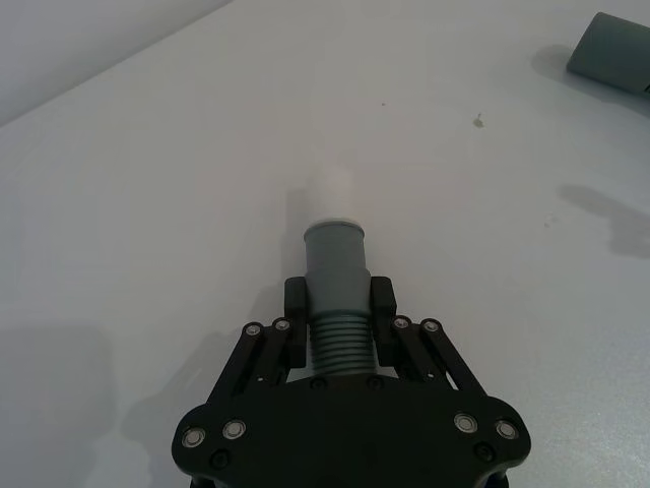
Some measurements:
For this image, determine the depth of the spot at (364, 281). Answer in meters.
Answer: 0.158 meters.
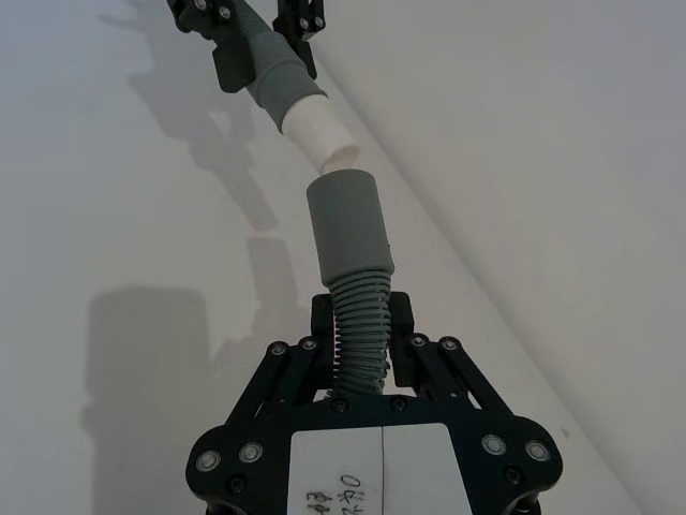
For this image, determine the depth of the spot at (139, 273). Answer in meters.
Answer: 0.225 meters.
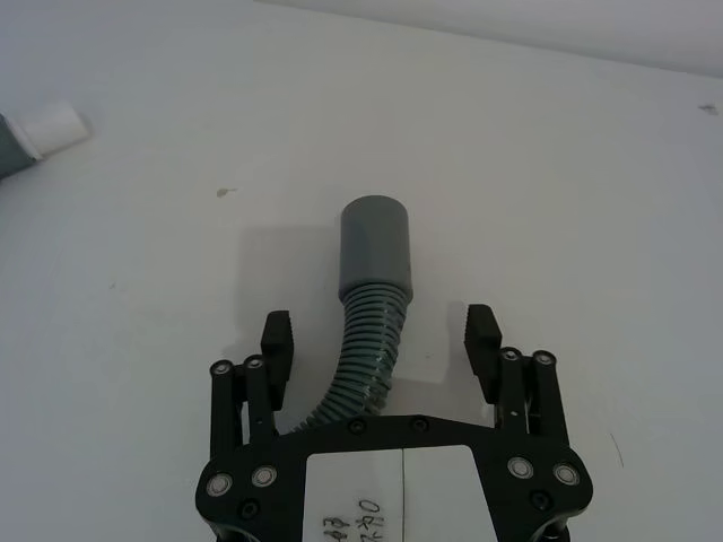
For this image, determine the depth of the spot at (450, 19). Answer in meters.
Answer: 0.296 meters.
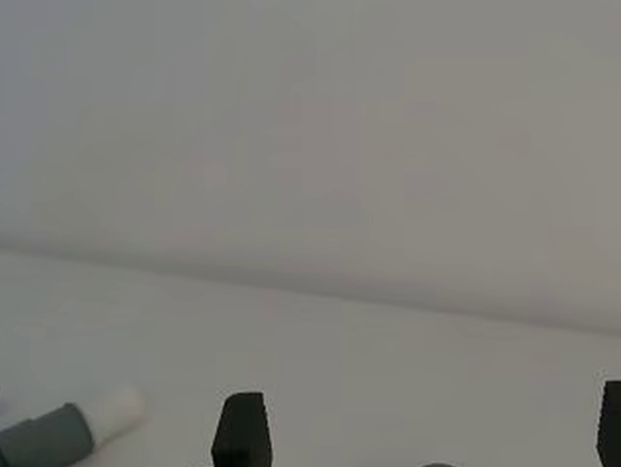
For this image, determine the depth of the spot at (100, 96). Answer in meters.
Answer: 0.486 meters.
